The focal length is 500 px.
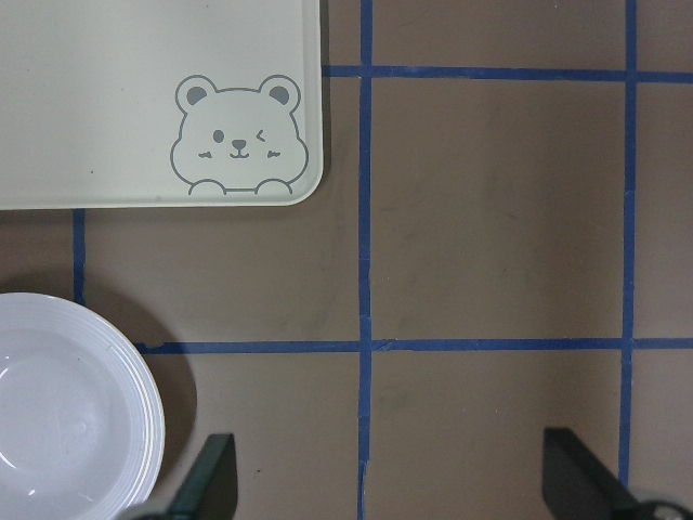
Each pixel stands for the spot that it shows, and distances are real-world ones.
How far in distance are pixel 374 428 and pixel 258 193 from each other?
9.03 inches

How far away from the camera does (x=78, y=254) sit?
0.42m

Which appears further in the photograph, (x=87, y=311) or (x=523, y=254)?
(x=523, y=254)

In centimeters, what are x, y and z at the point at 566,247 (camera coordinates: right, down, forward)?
(19.0, -0.8, 44.6)

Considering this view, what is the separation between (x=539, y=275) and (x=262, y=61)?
0.30 m

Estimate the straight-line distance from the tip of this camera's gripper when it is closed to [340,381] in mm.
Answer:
285

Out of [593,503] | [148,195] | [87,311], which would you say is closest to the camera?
[593,503]

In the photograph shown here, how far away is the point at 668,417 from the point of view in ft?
1.50

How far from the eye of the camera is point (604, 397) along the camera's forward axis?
17.80 inches

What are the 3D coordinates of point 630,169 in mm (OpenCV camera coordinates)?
(248, -78, 446)

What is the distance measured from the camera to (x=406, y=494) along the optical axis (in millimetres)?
446

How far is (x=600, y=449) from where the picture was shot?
1.488 ft

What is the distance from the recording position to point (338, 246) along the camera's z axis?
1.430ft

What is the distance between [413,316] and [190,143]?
243mm

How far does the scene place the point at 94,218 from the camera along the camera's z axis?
0.42 metres

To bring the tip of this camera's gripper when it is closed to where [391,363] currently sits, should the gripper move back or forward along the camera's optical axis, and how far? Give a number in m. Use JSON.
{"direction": "forward", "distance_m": 0.282}

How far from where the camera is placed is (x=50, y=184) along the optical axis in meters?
0.42

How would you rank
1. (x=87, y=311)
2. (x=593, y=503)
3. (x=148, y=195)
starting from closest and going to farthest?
(x=593, y=503) → (x=87, y=311) → (x=148, y=195)

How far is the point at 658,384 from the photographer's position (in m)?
0.45

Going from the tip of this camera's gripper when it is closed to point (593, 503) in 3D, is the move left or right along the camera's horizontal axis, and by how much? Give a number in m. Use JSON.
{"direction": "right", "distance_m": 0.045}

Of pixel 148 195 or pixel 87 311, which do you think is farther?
pixel 148 195

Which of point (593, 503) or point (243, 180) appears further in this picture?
point (243, 180)

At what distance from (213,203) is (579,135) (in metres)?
0.33

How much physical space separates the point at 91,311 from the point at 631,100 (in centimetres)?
49.3

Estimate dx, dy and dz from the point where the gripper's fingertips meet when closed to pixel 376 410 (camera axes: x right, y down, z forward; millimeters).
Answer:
(10, 75, 282)

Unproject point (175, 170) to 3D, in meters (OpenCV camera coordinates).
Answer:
(-0.151, -0.073, 0.425)

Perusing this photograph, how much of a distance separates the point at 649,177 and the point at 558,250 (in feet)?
0.35
